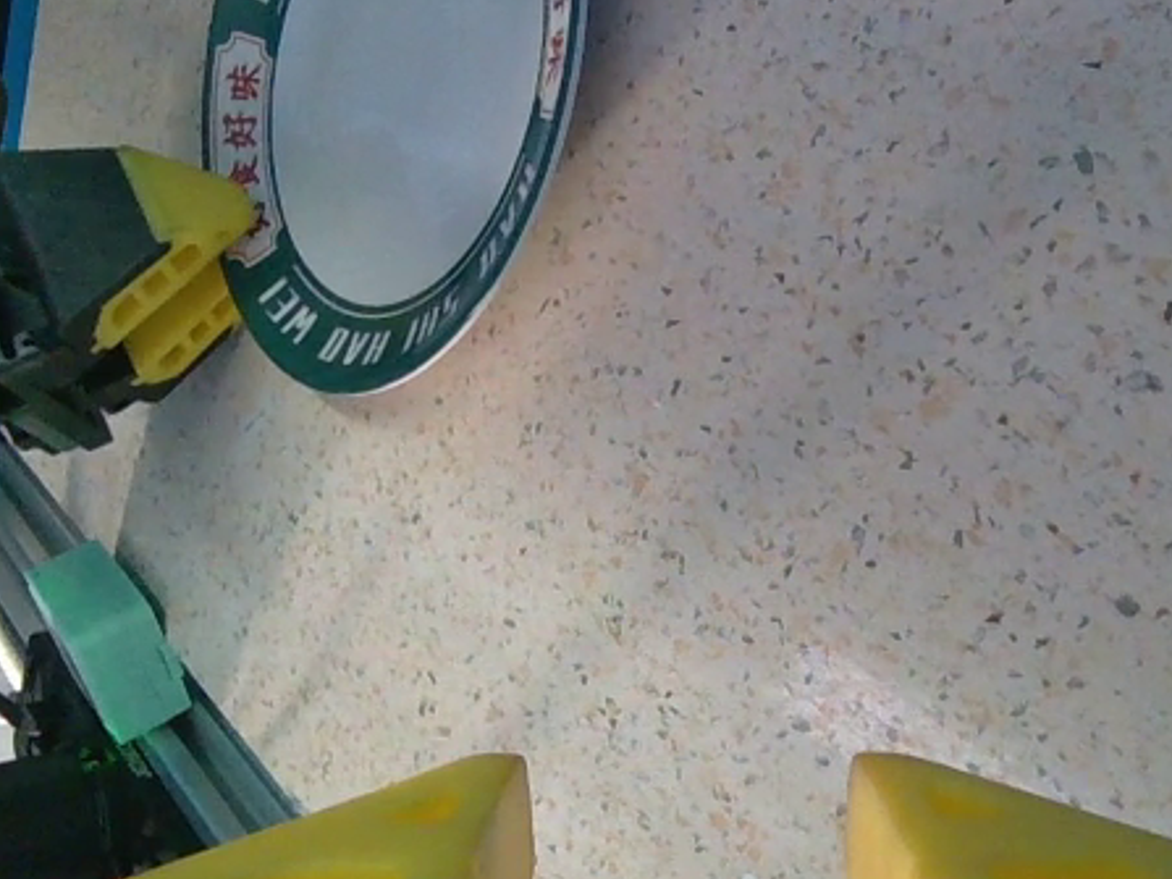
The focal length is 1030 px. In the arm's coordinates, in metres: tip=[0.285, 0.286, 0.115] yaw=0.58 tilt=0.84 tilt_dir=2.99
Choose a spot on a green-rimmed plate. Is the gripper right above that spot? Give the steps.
Green-rimmed plate: pixel (397, 27)
Where the gripper would land: (1081, 654)
Offset right in the image ~ -0.182 m
Offset up in the image ~ 0.160 m
Image right, in the arm's axes = (cos(yaw), sin(yaw)) = (cos(0.58), sin(0.58)) = (0.836, 0.548)
Image up, in the arm's axes = (-sin(yaw), cos(yaw)) = (-0.548, 0.836)
Move = offset right * image right + offset up * image up = -0.182 * (0.836, 0.548) + 0.160 * (-0.548, 0.836) = (-0.240, 0.034) m
Target = tip + move = (0.285, 0.286) + (-0.240, 0.034) = (0.045, 0.320) m
Length of the move = sqrt((-0.240)**2 + 0.034**2) = 0.242 m
Lined up (within 0.02 m)? 0.242 >= 0.02, so no
